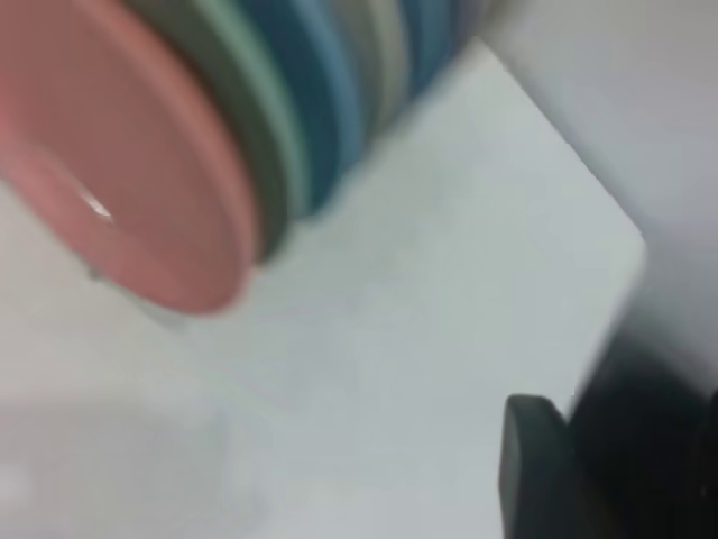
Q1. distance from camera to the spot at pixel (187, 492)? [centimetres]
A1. 43.1 centimetres

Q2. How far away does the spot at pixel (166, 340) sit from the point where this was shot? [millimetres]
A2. 440 millimetres

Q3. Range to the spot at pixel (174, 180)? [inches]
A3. 13.8 inches

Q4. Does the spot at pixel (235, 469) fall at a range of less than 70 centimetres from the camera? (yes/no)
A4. Yes

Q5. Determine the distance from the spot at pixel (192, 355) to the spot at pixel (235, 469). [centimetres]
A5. 8.0 centimetres

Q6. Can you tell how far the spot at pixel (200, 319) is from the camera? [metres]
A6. 0.453 metres

